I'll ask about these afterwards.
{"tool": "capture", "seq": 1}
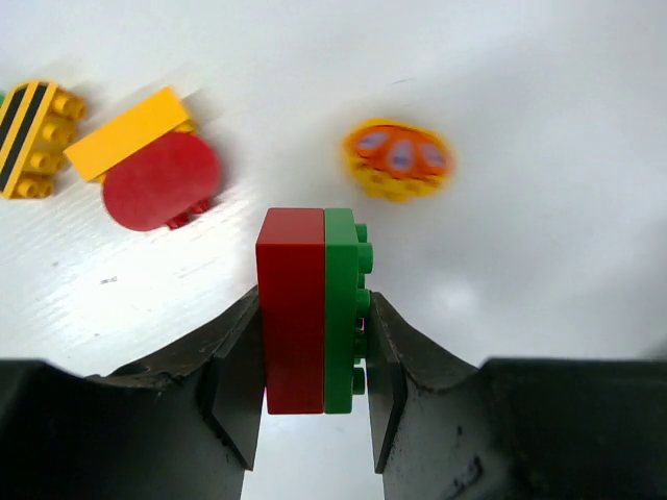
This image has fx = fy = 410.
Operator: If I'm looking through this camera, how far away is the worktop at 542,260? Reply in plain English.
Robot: About 28.4 centimeters from the camera.
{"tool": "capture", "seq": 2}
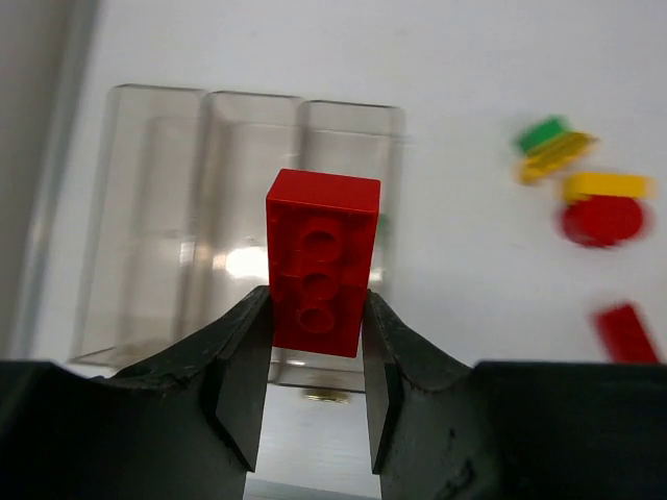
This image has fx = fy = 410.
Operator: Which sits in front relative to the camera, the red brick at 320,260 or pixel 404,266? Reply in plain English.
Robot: The red brick at 320,260, by the look of it.
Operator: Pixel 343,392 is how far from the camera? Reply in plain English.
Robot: It's roughly 32.4 centimeters from the lens.
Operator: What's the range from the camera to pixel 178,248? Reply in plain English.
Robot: Estimated at 37.7 centimeters.
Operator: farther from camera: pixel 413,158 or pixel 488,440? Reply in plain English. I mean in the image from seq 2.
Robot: Pixel 413,158.
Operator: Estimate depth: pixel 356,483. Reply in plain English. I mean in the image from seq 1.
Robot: 28.5 centimeters.
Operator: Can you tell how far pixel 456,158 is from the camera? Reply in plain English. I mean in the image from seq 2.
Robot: Roughly 37.7 centimeters.
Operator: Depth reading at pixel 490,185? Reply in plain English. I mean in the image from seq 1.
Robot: I'd estimate 27.2 centimeters.
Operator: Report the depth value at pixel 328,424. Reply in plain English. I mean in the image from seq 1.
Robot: I'd say 27.7 centimeters.
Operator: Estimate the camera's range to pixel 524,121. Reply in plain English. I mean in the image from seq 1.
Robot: That's 27.0 centimeters.
